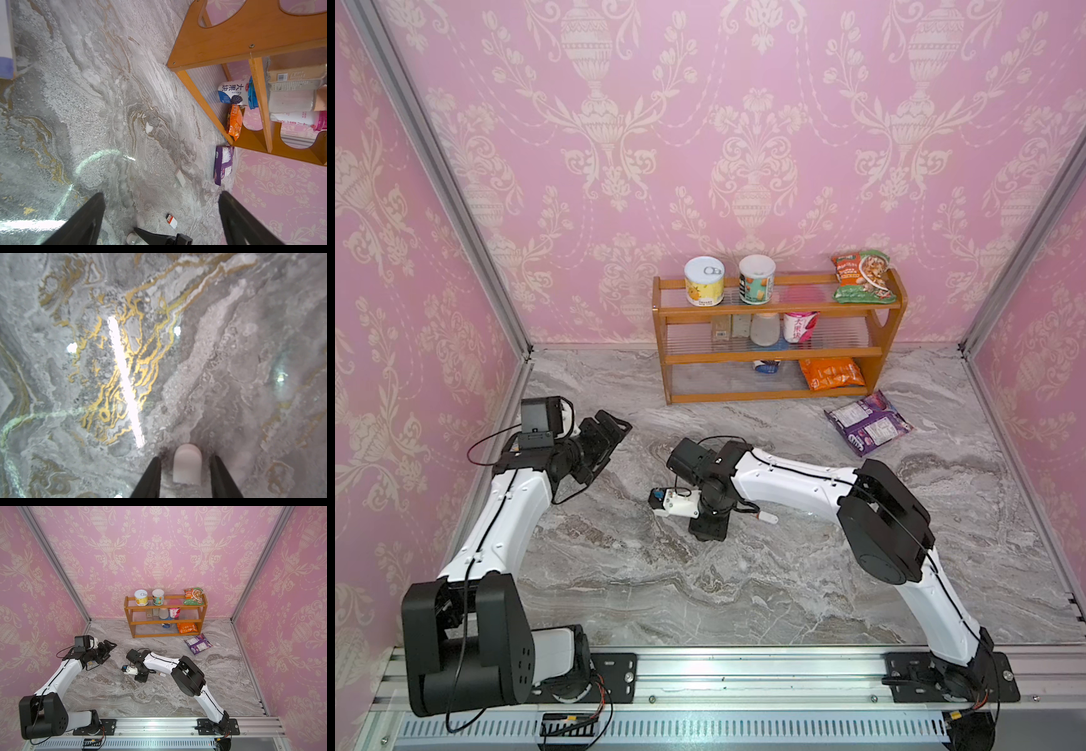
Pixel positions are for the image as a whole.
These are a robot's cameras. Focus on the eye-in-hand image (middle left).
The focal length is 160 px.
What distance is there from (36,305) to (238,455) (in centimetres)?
13.3

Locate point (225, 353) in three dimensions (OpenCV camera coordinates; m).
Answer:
(0.032, -0.010, 0.078)

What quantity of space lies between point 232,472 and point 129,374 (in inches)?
3.16

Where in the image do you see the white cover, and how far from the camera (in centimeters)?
[187, 465], 9.0 centimeters

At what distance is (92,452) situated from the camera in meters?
0.107

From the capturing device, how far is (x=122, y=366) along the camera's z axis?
0.091 metres

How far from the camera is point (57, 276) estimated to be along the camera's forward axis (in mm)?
87

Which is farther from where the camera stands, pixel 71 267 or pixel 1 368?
pixel 1 368

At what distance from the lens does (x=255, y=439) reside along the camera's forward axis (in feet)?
0.276

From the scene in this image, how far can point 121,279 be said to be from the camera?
81 mm

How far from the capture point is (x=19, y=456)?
0.119 meters

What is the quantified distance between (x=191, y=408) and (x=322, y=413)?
0.068 metres

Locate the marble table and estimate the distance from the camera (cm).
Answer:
(302, 357), 7.0 cm

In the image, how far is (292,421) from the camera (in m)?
0.078

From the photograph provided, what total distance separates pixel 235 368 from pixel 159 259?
61 millimetres

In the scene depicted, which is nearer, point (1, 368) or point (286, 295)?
point (286, 295)

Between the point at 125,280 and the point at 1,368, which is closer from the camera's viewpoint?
the point at 125,280

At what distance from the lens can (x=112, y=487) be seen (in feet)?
0.363

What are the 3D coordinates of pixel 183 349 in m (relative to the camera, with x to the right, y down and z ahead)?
(0.011, -0.012, 0.081)
